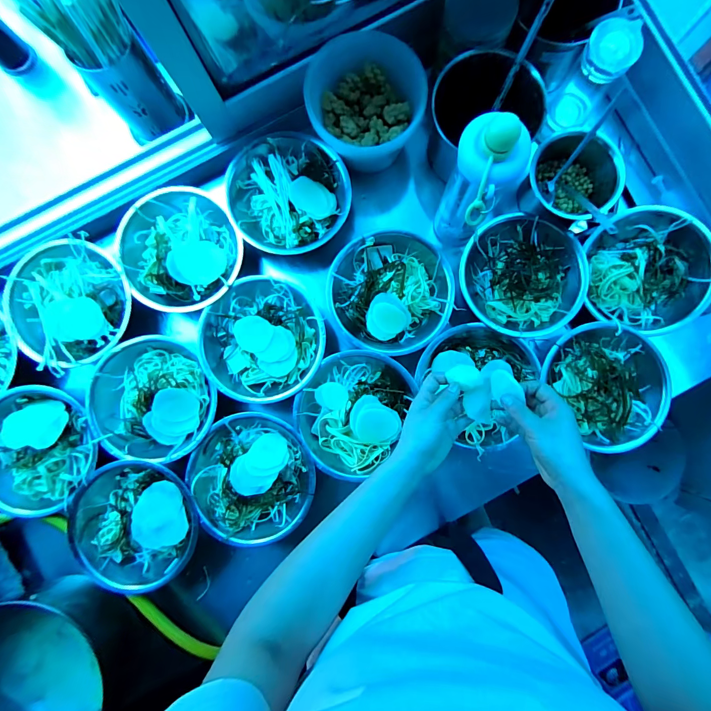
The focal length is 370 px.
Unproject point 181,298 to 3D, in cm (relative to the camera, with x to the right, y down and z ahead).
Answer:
(-26.6, -8.7, 58.4)

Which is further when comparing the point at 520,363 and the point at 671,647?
the point at 520,363

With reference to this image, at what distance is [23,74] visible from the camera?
756 mm

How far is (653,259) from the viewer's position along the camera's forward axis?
0.53 m

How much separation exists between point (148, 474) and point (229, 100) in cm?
55.8

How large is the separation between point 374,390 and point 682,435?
0.87 m

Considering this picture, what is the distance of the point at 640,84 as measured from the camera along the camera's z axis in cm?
56.0

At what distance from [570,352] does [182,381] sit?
59.0 cm

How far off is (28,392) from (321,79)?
646 mm

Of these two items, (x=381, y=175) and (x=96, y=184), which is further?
(x=96, y=184)

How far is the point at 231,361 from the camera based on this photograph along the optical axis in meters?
0.58

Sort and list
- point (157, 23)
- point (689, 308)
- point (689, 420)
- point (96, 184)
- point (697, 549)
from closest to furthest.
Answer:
point (157, 23) < point (689, 308) < point (96, 184) < point (689, 420) < point (697, 549)

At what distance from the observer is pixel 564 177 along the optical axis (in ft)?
1.89

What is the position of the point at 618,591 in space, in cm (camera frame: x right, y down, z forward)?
(24.2, 21.6, 32.2)

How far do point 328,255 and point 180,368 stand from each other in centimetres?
29.2

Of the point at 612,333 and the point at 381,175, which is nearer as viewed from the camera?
the point at 612,333

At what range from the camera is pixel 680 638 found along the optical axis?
0.961 ft

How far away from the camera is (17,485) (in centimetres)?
58.7

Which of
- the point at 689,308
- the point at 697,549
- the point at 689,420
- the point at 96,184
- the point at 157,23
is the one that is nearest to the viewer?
the point at 157,23

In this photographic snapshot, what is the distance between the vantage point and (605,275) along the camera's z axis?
53.9cm

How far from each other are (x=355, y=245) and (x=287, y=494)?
0.40 m

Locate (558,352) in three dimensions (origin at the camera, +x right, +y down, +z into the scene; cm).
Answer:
(31.0, -0.5, 54.1)

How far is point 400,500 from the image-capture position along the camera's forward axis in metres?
0.39
